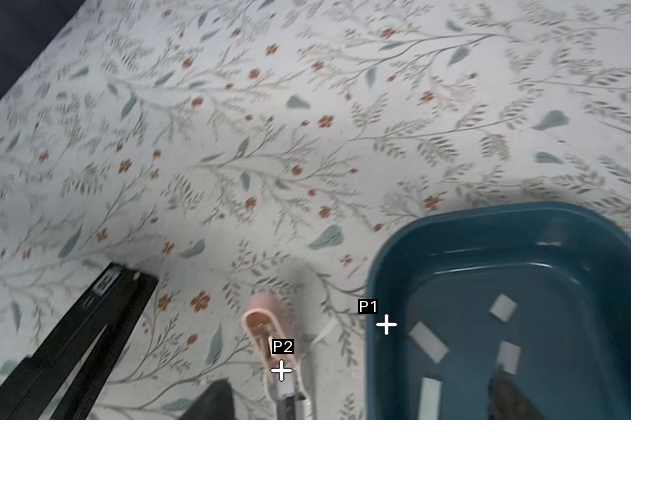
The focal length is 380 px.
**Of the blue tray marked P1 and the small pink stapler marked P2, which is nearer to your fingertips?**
The blue tray, it's closer.

